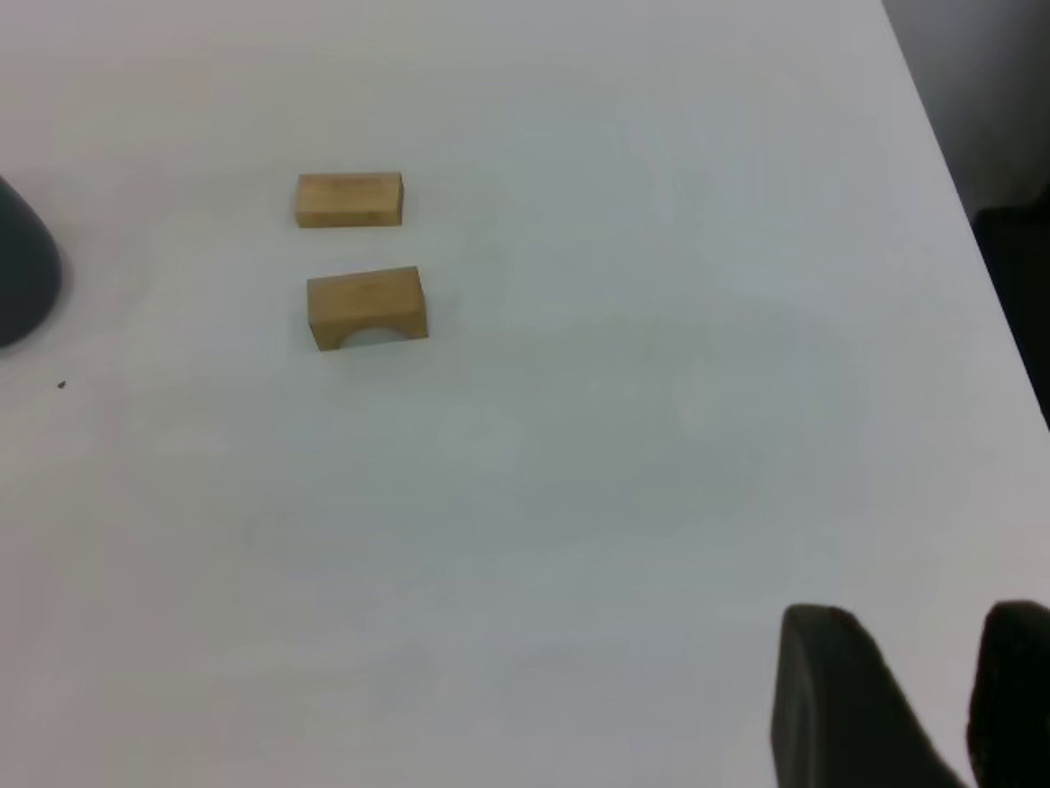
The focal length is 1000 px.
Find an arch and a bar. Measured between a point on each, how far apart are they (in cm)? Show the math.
Arch: pixel (368, 306), depth ≈ 52.6 cm
Bar: pixel (348, 199), depth ≈ 57.0 cm
Offset in the image plane ≈ 6.7 cm
Depth offset = 57.0 - 52.6 = 4.4 cm
Distance = √(offset in the image plane² + depth offset²) = √(6.7² + 4.4²) = 8.0 cm
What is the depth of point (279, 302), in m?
0.557
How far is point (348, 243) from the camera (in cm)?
57.5
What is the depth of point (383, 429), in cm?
51.9
